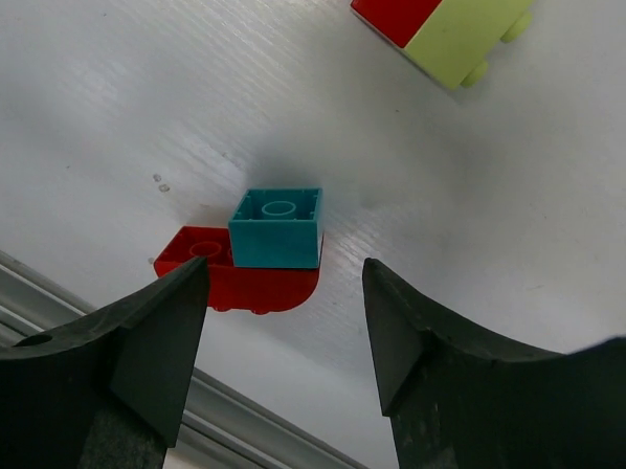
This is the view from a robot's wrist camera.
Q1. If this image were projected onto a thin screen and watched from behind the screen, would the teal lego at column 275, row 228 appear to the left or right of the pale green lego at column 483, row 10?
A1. Right.

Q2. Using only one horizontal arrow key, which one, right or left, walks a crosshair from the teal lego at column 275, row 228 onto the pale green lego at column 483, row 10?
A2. Right.

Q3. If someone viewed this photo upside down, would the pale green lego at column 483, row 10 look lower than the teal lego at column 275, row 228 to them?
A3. Yes.

